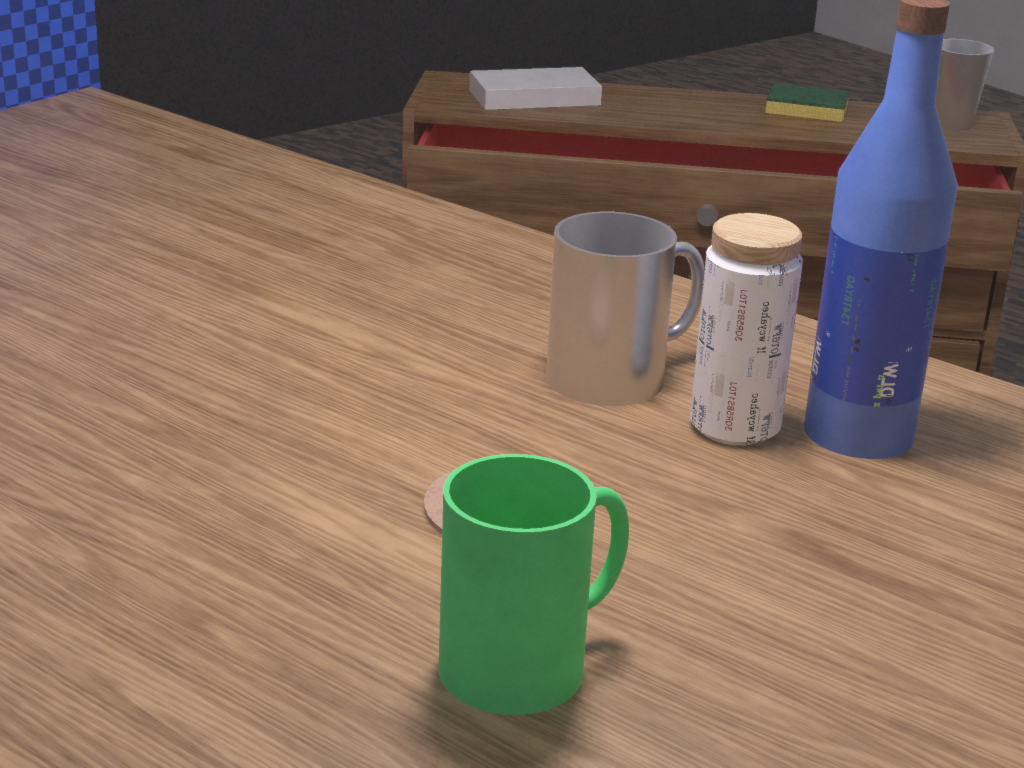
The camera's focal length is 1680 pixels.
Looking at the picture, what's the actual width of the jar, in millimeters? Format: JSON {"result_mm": 61}
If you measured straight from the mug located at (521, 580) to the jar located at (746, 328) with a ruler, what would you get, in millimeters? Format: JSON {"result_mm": 331}
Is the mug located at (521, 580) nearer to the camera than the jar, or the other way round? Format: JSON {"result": "mug"}
